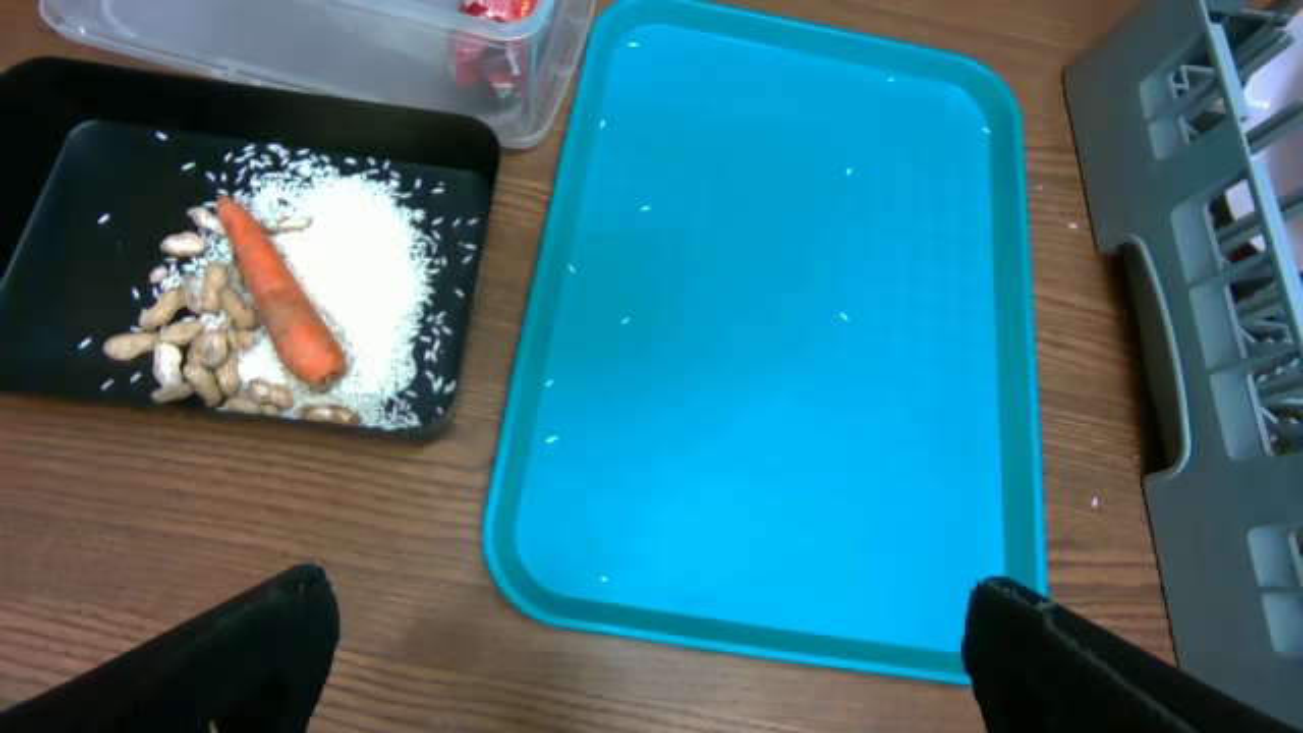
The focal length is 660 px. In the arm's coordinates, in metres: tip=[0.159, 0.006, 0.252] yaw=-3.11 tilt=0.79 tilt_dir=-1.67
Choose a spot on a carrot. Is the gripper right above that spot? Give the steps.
Carrot: pixel (284, 316)
Spot straight below the gripper: (582, 596)
Error right in the image ~ -0.158 m
Error up in the image ~ 0.133 m
Image right, in the arm's axes = (cos(yaw), sin(yaw)) = (cos(-3.11), sin(-3.11)) = (-1.000, -0.032)
Image up, in the arm's axes = (-sin(yaw), cos(yaw)) = (0.032, -1.000)
Move = error right * image right + error up * image up = -0.158 * (-1.000, -0.032) + 0.133 * (0.032, -1.000) = (0.162, -0.128) m
Goal = tip + move = (0.159, 0.006) + (0.162, -0.128) = (0.321, -0.122) m
Distance to move = sqrt(0.162**2 + (-0.128)**2) = 0.206 m
Lined up (within 0.02 m)? 0.206 >= 0.02, so no
